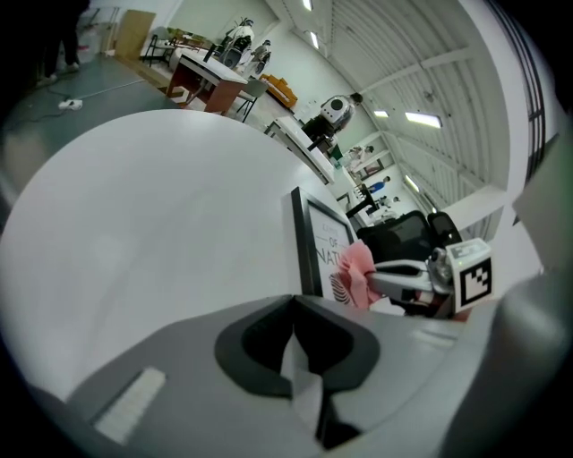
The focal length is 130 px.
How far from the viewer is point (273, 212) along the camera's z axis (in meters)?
0.14

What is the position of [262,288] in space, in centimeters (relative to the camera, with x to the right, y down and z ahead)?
(-2.1, 4.5, 9.7)

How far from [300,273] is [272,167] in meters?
0.14

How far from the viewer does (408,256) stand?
784 millimetres

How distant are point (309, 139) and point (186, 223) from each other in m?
1.46

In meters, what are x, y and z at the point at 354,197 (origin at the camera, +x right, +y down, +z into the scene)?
(0.783, -0.402, 1.559)

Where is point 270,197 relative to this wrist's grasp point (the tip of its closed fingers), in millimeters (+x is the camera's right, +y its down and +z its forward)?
(-30, -89, 36)

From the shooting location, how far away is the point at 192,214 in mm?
82

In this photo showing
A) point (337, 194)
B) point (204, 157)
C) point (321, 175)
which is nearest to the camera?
point (204, 157)

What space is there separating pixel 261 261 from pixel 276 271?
0.02 m

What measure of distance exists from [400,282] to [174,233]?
25.0cm

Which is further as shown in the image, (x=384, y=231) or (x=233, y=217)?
(x=384, y=231)

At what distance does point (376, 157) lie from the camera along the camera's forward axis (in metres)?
5.02

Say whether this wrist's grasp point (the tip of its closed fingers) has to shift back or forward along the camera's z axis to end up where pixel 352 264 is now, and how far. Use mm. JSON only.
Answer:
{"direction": "forward", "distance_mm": 82}

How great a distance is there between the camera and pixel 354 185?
3.56m

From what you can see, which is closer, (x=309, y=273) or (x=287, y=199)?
(x=309, y=273)

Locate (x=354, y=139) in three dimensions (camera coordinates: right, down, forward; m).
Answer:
(2.818, -3.943, 4.968)

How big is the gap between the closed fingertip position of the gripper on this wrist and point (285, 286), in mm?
13

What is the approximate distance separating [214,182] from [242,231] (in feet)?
0.16

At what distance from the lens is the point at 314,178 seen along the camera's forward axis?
27.1cm

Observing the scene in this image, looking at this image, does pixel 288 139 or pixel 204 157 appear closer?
pixel 204 157

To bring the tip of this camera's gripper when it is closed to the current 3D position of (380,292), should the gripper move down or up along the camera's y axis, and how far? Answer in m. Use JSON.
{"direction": "down", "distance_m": 0.043}

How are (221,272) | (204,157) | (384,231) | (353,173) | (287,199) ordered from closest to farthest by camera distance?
(221,272) < (204,157) < (287,199) < (384,231) < (353,173)

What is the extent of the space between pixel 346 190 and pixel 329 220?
3.78 meters

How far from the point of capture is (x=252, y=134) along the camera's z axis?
175mm

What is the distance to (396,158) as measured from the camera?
4661 mm

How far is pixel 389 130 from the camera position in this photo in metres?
3.83
